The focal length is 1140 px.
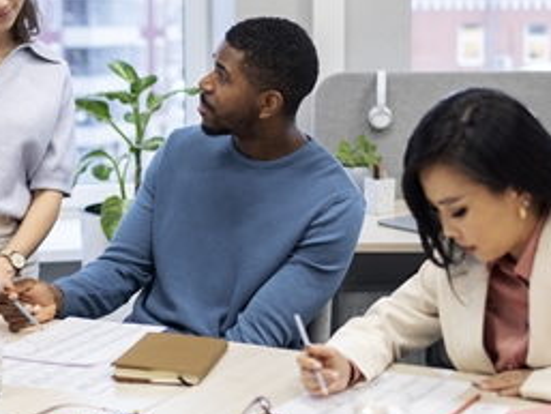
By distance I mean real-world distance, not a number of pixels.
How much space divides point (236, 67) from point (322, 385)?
0.86 m

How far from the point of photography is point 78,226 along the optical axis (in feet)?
13.8

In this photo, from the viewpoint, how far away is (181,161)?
2430 mm

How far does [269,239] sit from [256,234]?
33mm

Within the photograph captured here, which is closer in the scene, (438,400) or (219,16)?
(438,400)

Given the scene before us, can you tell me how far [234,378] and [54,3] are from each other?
8.38 ft

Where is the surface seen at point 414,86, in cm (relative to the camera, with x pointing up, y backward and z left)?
(38, -367, -44)

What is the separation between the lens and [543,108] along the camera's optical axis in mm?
3667

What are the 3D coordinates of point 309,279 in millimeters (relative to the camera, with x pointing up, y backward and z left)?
(-143, -2239, -67)

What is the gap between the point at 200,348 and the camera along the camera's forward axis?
184 centimetres

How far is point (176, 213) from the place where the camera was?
2.39m

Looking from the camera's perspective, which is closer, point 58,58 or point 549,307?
point 549,307

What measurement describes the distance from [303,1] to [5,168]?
162 cm

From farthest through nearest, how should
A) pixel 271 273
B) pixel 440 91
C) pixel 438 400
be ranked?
1. pixel 440 91
2. pixel 271 273
3. pixel 438 400

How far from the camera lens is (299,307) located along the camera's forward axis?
221 centimetres

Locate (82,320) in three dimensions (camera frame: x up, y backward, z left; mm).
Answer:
(-218, -2163, 370)

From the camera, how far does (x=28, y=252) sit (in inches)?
95.4

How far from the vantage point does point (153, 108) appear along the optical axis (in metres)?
3.62

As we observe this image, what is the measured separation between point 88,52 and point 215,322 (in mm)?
2044

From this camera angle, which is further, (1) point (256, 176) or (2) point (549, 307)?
(1) point (256, 176)

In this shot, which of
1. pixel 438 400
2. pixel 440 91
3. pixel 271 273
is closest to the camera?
pixel 438 400

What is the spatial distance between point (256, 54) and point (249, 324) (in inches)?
21.7

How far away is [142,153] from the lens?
3.99 m
